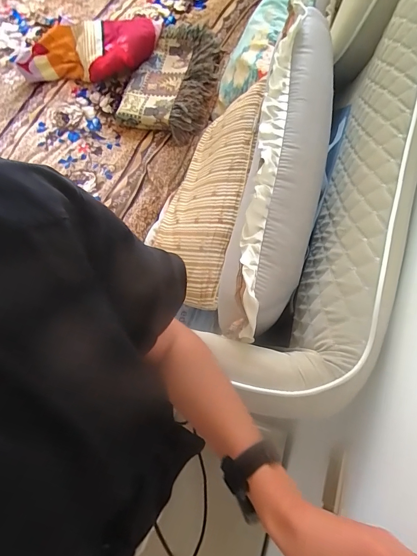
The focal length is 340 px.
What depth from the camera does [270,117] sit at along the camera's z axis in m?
0.60

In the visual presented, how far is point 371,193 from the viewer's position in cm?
56.1

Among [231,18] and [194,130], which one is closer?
[194,130]

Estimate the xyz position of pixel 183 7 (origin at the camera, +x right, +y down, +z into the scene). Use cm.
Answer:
(-10.7, -118.2, 148.9)

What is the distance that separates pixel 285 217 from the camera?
0.55m

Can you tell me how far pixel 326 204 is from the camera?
27.70 inches

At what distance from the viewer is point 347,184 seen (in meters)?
0.64

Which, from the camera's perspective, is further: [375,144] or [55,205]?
[375,144]

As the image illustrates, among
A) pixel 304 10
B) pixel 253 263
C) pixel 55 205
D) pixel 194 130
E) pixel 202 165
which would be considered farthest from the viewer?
pixel 194 130

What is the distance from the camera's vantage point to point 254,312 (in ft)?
1.59

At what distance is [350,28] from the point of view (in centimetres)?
93.1

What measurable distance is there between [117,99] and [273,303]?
1.14 metres

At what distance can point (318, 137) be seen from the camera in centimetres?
57.2

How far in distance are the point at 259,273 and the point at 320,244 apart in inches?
8.01

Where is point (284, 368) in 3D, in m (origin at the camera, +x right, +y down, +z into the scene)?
(0.106, 0.127, 0.478)

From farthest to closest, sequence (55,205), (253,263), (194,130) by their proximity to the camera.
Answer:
(194,130)
(253,263)
(55,205)

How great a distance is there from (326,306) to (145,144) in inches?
37.94

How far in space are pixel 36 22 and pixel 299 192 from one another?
157.2 centimetres

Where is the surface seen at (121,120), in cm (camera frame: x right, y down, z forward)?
(-31.7, -57.4, 124.7)

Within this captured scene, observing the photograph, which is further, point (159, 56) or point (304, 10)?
point (159, 56)

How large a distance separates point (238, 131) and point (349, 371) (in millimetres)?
773

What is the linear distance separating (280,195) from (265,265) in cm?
12.2

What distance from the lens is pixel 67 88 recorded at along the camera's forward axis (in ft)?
4.29
